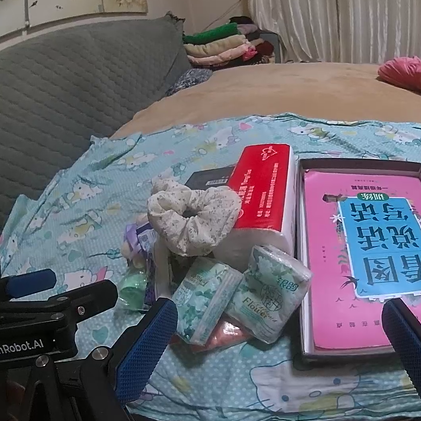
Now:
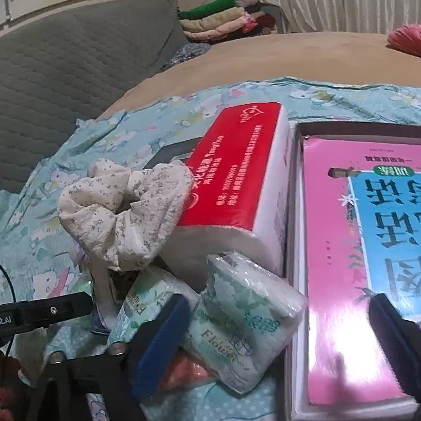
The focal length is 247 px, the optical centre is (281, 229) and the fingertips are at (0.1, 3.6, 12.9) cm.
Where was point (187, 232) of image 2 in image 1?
[237, 232]
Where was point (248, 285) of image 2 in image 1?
[281, 261]
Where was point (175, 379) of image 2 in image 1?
[217, 339]
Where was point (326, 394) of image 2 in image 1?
[326, 341]
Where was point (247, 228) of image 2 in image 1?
[278, 230]
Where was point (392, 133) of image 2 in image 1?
[374, 166]
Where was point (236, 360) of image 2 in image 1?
[267, 316]
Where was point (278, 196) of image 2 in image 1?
[292, 213]
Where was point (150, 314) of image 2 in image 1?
[212, 285]
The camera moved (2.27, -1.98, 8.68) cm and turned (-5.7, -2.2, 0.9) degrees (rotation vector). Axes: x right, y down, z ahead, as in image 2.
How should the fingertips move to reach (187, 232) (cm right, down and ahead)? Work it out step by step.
In image 1: (237, 232)
Lens distortion: too large to triangulate
Estimated depth ≈ 13.1 cm
Right of the camera ≈ -5.3 cm
Down from the camera ≈ 0.2 cm
From the fingertips = (right, down, depth) − fingertips = (-5.3, 0.2, 13.1) − (0.1, 3.6, 12.9) = (-5.4, -3.4, 0.2) cm
If I closed now, would that point be between the fingertips? no
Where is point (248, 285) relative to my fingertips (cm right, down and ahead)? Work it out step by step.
In image 1: (281, 261)
Lens distortion: small
Corrected for the turn = (281, 261) rotated by (5.7, 2.2, -0.9) degrees = (291, 236)
Disparity in y = 236 − 285 = -49 px
Pixels from centre = 236 − 229 = 7 px
Depth = (focal length × move down − pixels from centre × move ahead) ÷ disparity = (247 × (-1.98) − 7 × 8.68) ÷ (-49) = (-489.06 − 60.76) ÷ (-49) = -549.82 ÷ (-49) = 11.2 cm
Right of the camera = (x − centre x) × depth ÷ focal length = (248 − 281) × 11.2 ÷ 247 = -1.5 cm
Down from the camera = (y − centre y) × depth ÷ focal length = (285 − 229) × 11.2 ÷ 247 = 2.5 cm
From the fingertips = (right, down, depth) − fingertips = (-1.5, 2.5, 11.2) − (0.1, 3.6, 12.9) = (-1.6, -1.1, -1.7) cm
If I closed now, would that point be between the fingertips? maybe
